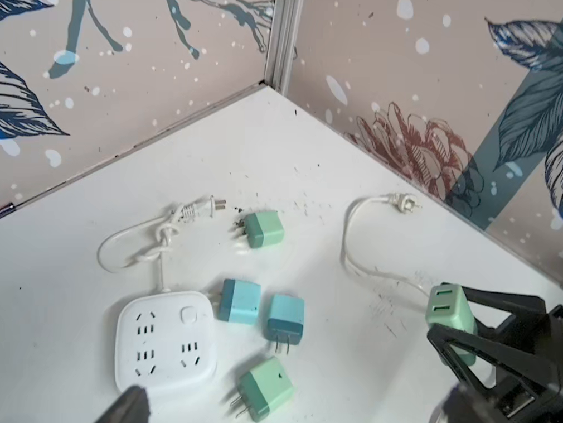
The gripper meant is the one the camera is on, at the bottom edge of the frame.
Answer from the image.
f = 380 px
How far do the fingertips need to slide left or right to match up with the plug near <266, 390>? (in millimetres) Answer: 26 to the left
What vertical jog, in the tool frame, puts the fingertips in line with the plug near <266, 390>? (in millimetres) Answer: 253 down
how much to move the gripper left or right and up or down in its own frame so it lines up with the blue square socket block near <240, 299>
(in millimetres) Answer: 60 to the left, 218 down
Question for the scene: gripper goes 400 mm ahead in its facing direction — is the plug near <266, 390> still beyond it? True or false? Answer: false
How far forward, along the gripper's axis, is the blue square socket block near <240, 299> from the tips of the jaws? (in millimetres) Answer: 273
